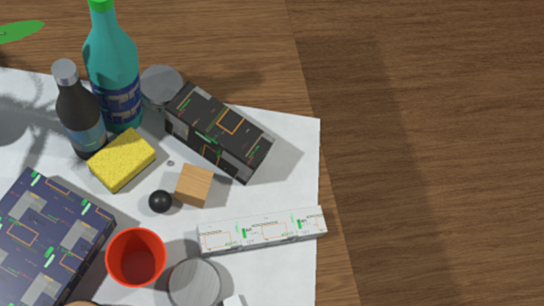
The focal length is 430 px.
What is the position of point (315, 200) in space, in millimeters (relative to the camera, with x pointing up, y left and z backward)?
(-84, -77, -785)

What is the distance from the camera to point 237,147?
2.271ft

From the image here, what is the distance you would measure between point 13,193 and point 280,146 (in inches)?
17.88

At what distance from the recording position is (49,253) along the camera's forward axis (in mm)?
588

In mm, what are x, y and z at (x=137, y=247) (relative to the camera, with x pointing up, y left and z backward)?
(-148, 211, -659)

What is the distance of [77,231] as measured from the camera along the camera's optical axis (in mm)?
609

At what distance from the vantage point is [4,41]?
481mm

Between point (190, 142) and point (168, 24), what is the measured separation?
0.276m

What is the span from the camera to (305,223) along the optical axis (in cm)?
72.1

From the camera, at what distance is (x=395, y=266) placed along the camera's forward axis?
65.50 inches

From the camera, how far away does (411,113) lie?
1965 mm

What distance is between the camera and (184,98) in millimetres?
704

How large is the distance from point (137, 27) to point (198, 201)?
0.387 metres

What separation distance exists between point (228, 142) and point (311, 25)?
1.477 meters
